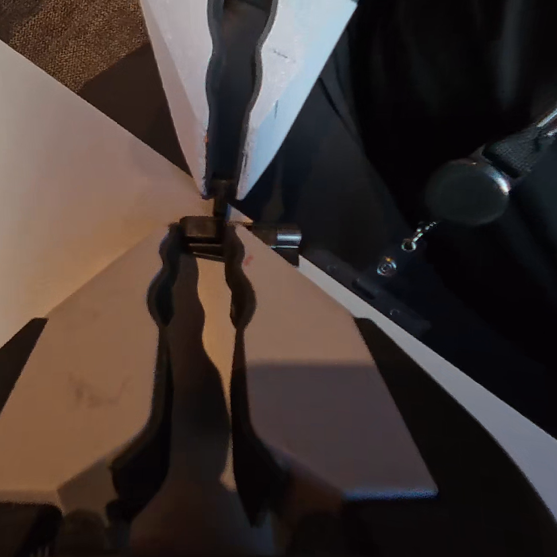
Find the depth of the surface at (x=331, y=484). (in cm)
Around 6.7 cm.
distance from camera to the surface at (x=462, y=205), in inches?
Around 7.6 in.
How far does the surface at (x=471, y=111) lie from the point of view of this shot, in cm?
Around 19.3 cm.
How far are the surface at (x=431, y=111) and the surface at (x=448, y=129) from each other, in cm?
Around 1.1 cm.
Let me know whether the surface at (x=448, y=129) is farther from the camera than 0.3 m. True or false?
False.
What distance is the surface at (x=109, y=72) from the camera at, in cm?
Around 17.9 cm.
